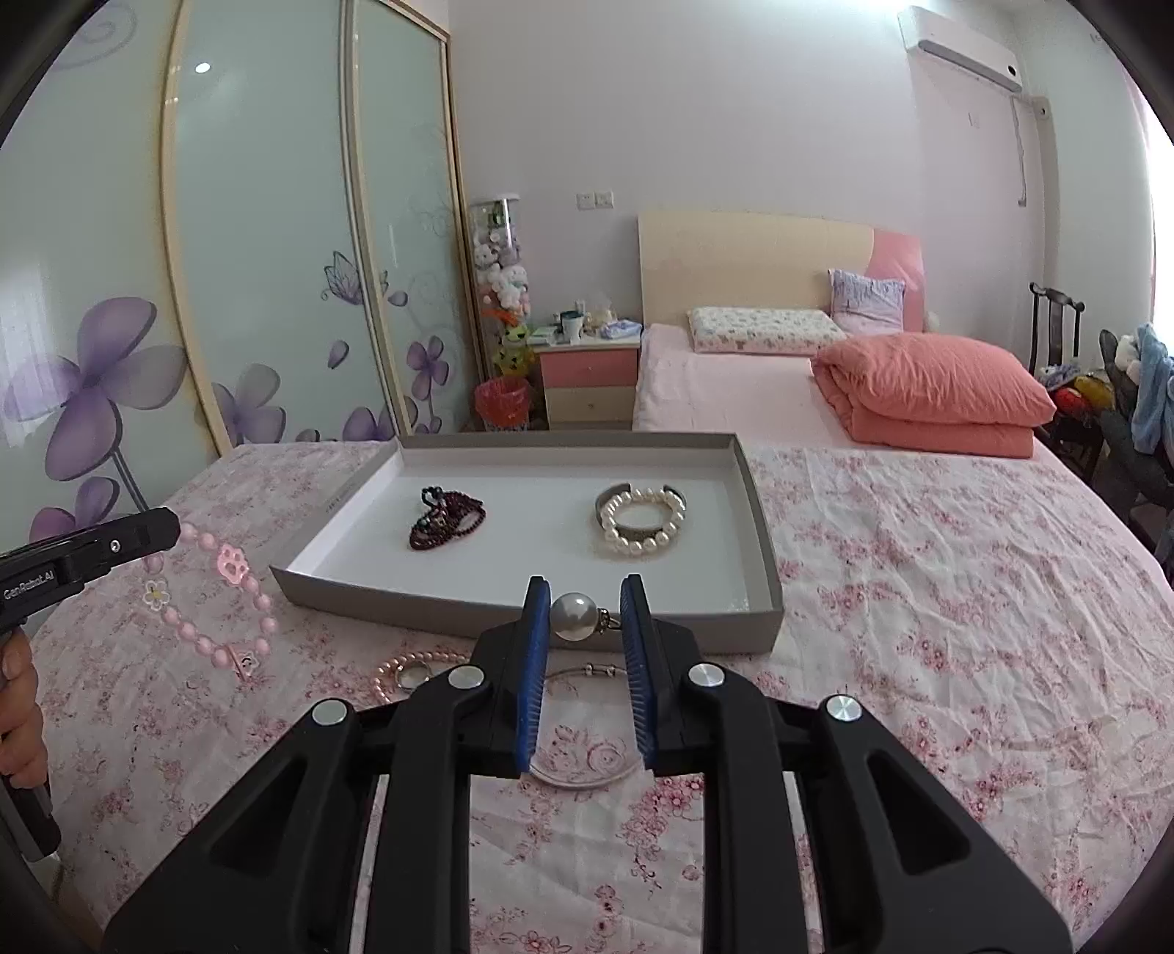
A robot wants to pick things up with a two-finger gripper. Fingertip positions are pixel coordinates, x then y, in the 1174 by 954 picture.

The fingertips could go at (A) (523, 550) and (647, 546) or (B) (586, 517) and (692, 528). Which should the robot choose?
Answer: B

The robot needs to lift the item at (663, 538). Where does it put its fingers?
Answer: [[582, 520], [697, 517]]

